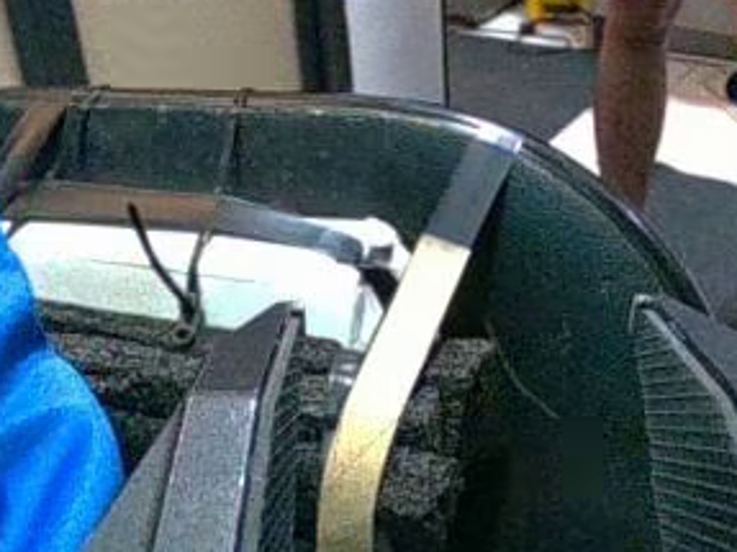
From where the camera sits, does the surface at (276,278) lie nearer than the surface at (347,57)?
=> Yes.
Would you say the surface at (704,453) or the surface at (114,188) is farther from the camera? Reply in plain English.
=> The surface at (114,188).
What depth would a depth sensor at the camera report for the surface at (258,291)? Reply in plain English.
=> About 32.6 centimeters.
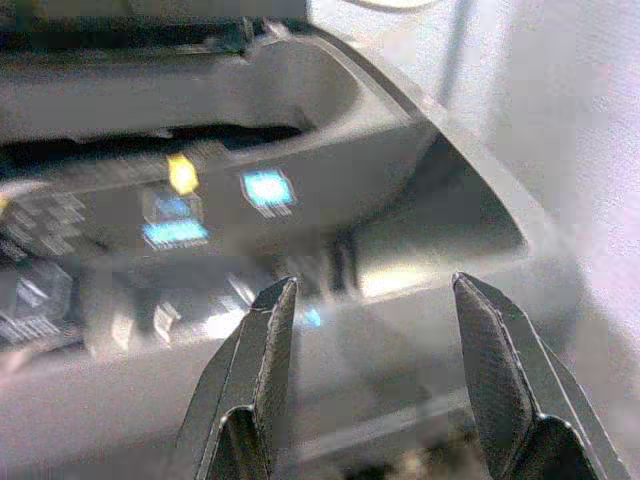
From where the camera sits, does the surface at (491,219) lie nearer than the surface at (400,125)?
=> Yes.
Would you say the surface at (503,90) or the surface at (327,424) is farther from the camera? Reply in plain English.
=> The surface at (503,90).
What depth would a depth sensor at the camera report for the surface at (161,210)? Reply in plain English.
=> About 16.7 centimeters.
